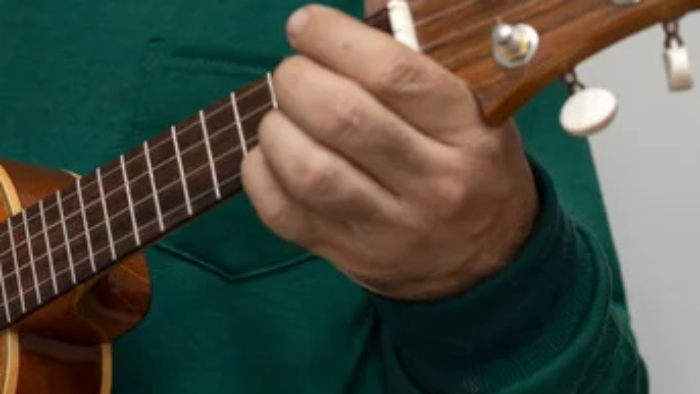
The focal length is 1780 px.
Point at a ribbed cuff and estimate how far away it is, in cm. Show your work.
Location: (501, 311)
Edge pixels: (411, 380), (588, 243)
Size in the image = sqrt((588 - 411)**2 + (380 - 243)**2) = 224 px
Physical size ~ 9.0 cm
Distance from the camera = focal length * physical size / size in the image = 1780 * 9.0 / 224 = 71.5 cm
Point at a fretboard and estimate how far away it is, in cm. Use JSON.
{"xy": [92, 223], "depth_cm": 76.8}
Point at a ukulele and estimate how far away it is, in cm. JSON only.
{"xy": [94, 235], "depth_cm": 76.6}
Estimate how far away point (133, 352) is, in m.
0.866
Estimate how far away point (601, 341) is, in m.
0.729
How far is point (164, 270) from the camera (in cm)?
86.1
